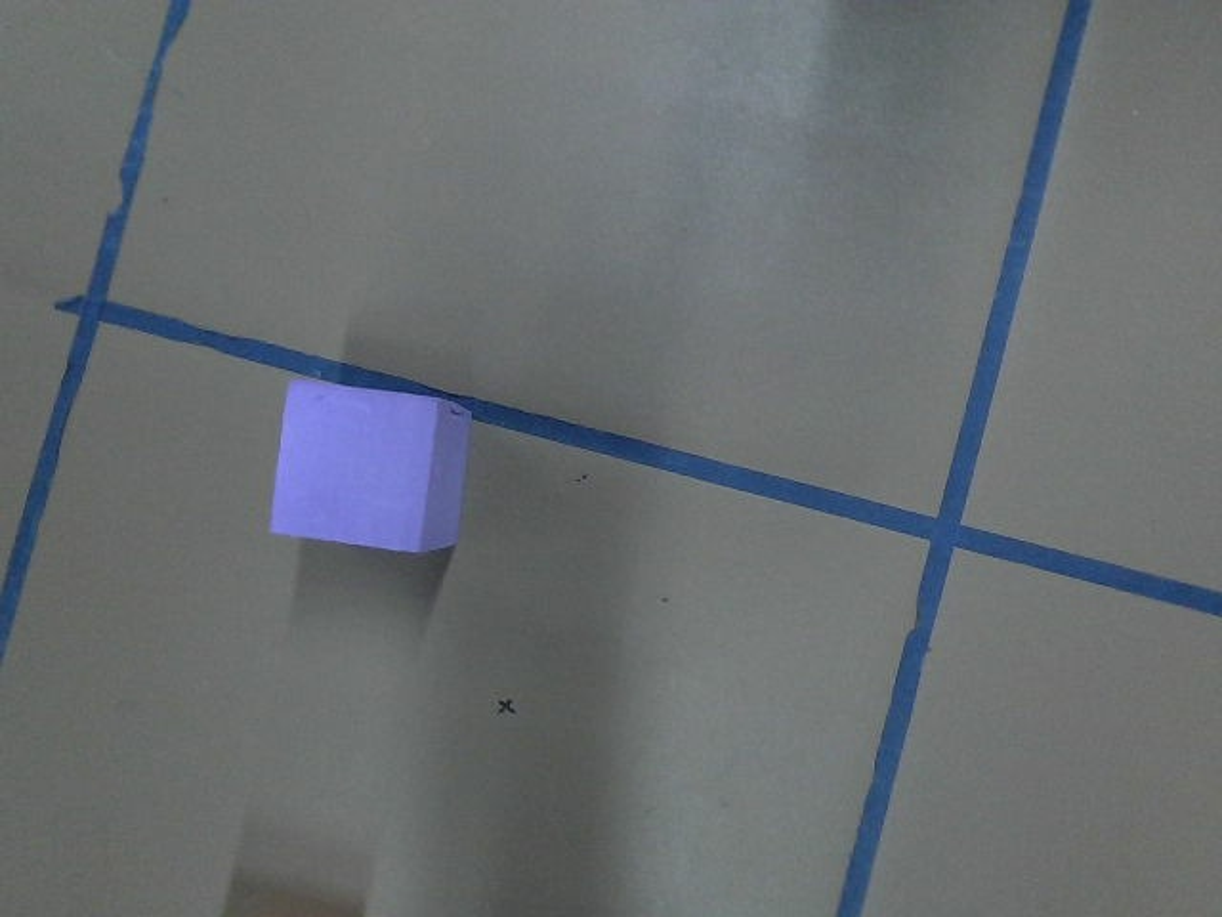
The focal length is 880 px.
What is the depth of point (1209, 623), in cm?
38.0
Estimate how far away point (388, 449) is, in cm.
33.9
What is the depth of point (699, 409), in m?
0.394
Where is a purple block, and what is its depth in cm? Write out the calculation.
Location: (371, 469)
Opposite edges: (280, 455), (463, 480)
Apparent size = sqrt((463 - 280)**2 + (480 - 455)**2) = 185 px
True size ~ 7.7 cm
Depth = focal length * true size / apparent size = 880 * 7.7 / 185 = 36.6 cm
